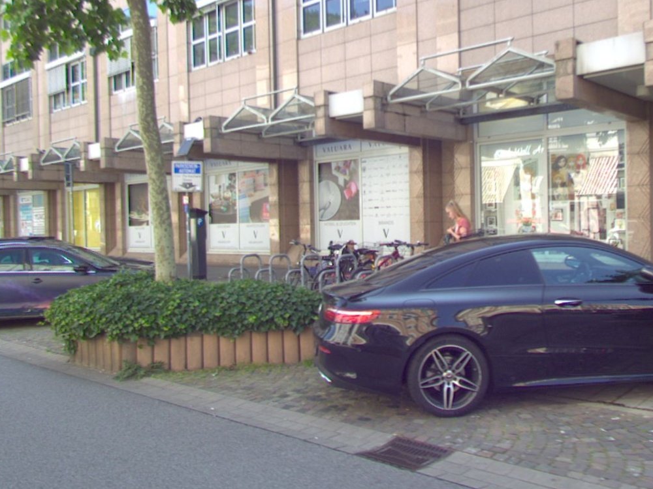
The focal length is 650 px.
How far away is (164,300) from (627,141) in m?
9.29

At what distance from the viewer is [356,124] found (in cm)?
1405

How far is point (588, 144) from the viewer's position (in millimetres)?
13431

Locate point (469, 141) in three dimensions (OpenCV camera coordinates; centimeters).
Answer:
(330, -229, 1466)

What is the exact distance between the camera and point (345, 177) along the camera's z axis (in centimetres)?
1780

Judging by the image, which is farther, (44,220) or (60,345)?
(44,220)

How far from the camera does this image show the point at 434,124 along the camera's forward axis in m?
13.9

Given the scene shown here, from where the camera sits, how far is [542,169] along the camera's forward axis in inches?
559

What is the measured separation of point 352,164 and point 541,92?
22.5 ft

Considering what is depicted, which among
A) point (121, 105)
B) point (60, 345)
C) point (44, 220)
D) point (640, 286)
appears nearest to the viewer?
point (640, 286)

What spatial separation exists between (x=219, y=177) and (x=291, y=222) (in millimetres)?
3603

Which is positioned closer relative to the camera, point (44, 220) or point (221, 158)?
point (221, 158)

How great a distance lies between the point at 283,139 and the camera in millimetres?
17983

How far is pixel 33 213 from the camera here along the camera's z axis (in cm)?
3263

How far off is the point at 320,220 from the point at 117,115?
36.5ft

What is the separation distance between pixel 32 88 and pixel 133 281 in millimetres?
24740

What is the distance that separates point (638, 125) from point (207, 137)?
9.90m

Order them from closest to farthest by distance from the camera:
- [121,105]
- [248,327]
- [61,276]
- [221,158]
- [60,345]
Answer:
[248,327] < [60,345] < [61,276] < [221,158] < [121,105]

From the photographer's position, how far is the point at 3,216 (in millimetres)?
34965

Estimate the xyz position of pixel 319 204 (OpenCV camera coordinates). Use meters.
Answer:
(-0.16, -1.11, 18.58)

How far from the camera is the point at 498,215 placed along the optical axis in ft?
48.8

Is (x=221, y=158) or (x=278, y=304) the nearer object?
(x=278, y=304)

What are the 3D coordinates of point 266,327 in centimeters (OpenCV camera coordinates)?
(-67, 92, 756)
